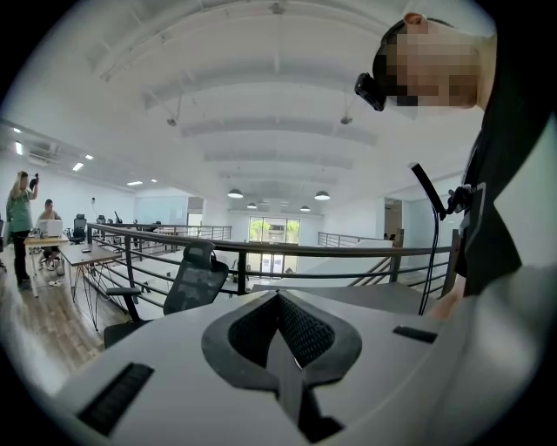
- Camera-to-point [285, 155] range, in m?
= 4.58
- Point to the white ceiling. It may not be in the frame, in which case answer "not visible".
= [278, 130]
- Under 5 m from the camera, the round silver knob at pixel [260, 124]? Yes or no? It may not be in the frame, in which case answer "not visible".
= not visible
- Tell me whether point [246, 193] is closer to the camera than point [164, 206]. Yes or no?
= No
